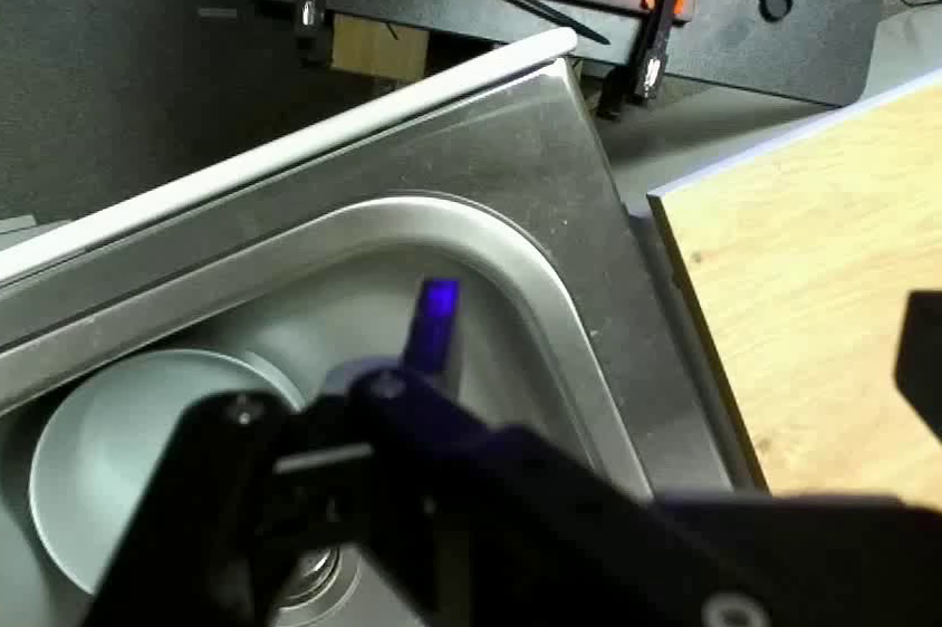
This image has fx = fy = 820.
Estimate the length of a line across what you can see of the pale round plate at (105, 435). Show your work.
Real size ≈ 16.1 cm
Edge pixels: (37, 531), (233, 357)
Apparent size = √((233 - 37)² + (531 - 357)²) = 262 px
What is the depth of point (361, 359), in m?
0.608
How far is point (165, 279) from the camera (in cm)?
44.0
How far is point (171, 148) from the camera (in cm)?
140.0
